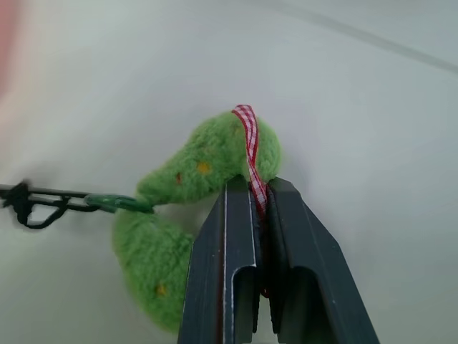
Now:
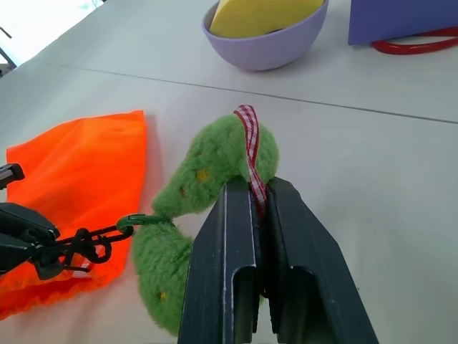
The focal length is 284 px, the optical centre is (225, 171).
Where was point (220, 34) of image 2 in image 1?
out of view
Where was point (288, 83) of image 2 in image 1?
out of view
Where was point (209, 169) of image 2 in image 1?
moved
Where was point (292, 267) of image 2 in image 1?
on the gripper
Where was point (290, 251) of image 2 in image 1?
on the gripper
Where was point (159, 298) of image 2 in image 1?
on the gripper
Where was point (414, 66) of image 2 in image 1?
out of view
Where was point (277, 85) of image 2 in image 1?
out of view
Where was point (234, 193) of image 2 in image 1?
on the gripper
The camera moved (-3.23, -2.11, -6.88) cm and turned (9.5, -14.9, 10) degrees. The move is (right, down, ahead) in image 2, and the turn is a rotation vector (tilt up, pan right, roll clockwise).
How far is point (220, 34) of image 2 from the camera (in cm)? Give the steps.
Same point in image 1: out of view, so can't triangulate
Estimated depth ≈ 30.8 cm
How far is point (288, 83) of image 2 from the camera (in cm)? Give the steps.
Same point in image 1: out of view, so can't triangulate
Estimated depth ≈ 29.5 cm
